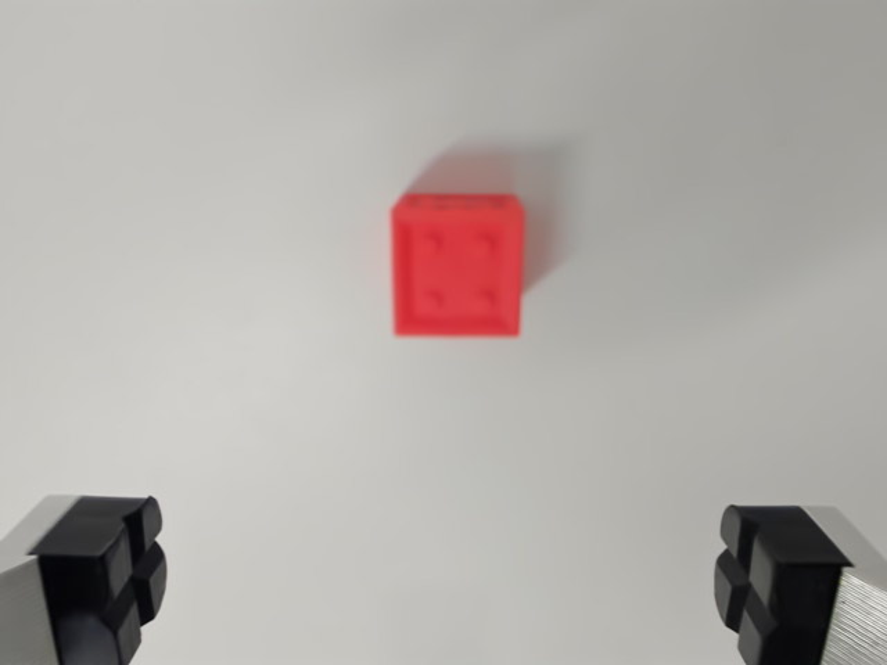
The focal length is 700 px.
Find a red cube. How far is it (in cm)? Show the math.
Position in the image: (458, 243)
Edges: (458, 196), (458, 334)
Apparent size = 334 - 196 = 138 px
Physical size ≈ 6.0 cm
Depth = focal length × physical size / apparent size = 700 × 6.0 / 138 = 30.4 cm
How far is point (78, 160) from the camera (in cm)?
32.4
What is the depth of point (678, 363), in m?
0.349
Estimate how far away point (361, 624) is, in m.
0.398
